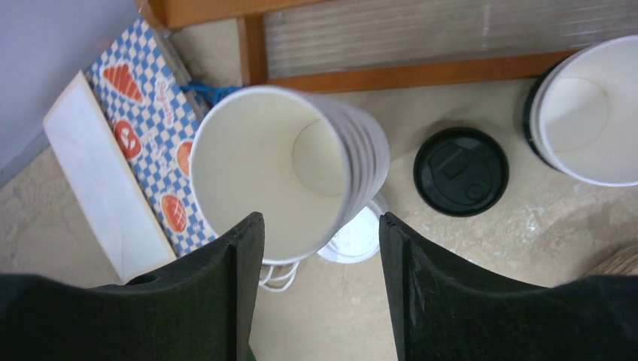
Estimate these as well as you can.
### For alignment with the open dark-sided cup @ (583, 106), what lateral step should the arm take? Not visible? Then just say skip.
0.215m right, approximately.

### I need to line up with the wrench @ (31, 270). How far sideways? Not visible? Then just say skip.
skip

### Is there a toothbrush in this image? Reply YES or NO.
NO

